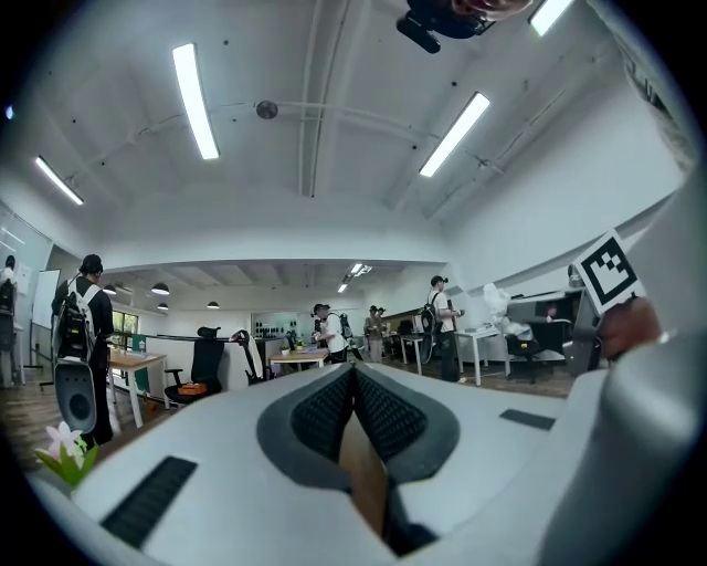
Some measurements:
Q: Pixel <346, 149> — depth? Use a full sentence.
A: Measured from the camera, pixel <346, 149> is 208.3 centimeters away.
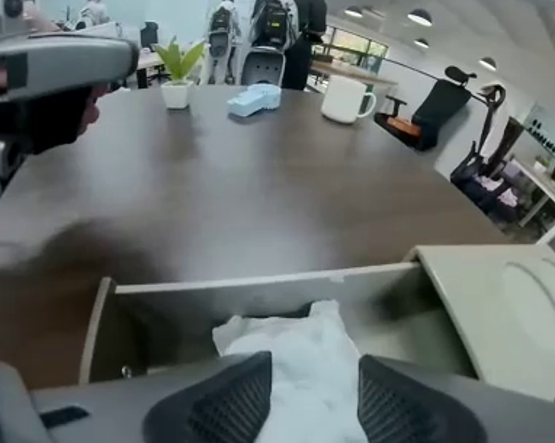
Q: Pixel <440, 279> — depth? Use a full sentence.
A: Measured from the camera, pixel <440, 279> is 9.6 centimeters away.
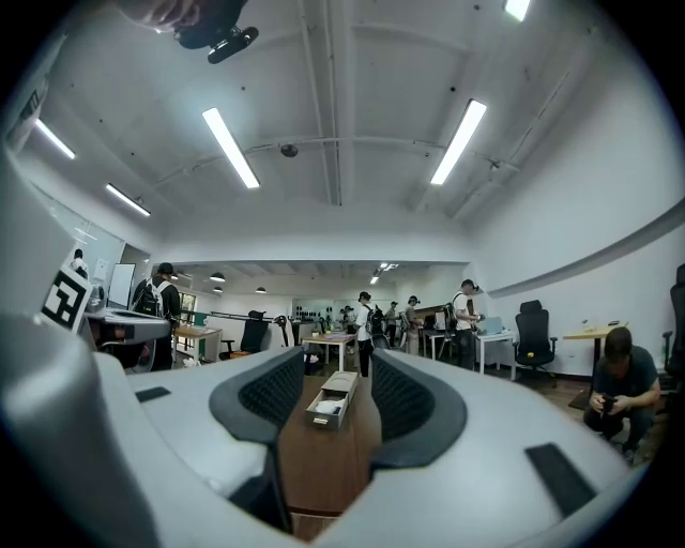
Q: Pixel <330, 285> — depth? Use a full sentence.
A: Measured from the camera, pixel <330, 285> is 556.0 centimeters away.
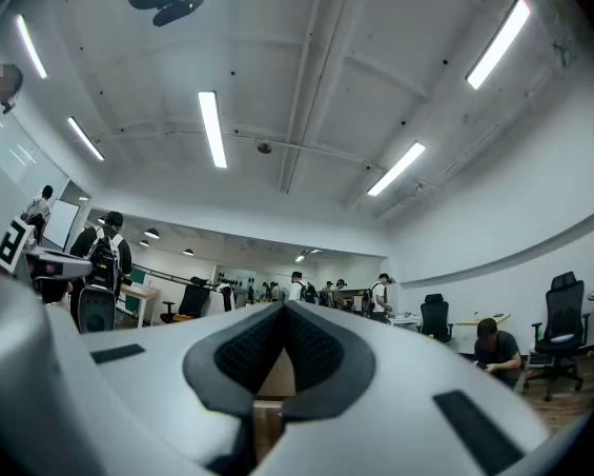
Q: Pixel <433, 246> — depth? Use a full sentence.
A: Measured from the camera, pixel <433, 246> is 265.2 centimeters away.
